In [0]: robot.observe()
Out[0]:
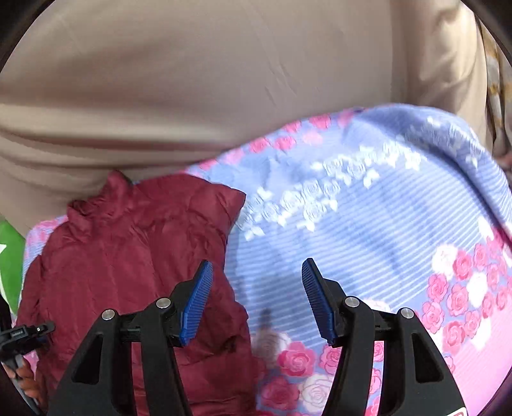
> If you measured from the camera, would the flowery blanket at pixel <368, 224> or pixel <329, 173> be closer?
flowery blanket at pixel <368, 224>
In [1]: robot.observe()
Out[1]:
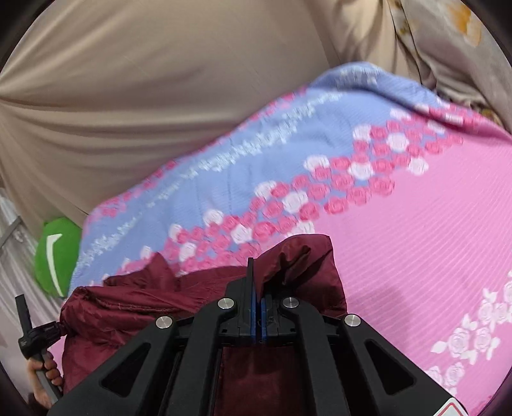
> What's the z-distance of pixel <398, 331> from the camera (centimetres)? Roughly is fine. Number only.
11
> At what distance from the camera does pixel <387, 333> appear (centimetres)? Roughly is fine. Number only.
12
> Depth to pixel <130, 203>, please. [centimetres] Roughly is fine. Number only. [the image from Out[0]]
27
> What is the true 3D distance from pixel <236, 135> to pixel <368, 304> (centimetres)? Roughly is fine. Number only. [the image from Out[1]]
45
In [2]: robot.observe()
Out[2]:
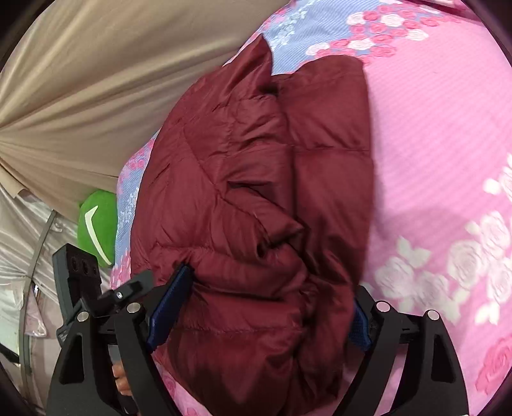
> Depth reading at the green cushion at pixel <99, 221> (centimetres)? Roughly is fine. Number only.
68
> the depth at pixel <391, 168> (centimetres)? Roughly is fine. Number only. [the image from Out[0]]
19
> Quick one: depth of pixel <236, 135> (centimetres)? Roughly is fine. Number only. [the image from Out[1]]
47
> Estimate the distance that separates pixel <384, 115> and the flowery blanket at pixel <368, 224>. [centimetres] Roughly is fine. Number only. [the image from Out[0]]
17
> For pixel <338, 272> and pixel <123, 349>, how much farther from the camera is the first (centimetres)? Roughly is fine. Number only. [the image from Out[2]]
4
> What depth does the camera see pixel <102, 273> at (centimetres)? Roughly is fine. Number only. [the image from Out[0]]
21
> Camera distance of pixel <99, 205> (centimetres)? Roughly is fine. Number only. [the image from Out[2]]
69
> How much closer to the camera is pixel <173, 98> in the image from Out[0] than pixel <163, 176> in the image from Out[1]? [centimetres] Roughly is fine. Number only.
32
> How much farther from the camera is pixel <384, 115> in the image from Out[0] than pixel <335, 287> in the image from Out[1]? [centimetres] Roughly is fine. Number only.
12
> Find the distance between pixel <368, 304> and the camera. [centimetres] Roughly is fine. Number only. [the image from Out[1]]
15
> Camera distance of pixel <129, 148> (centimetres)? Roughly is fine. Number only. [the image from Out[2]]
58
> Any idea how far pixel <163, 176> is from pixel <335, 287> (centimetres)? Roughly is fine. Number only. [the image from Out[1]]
56
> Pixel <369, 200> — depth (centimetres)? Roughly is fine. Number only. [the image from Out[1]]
22
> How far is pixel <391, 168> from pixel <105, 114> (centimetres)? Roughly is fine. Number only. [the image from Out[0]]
38
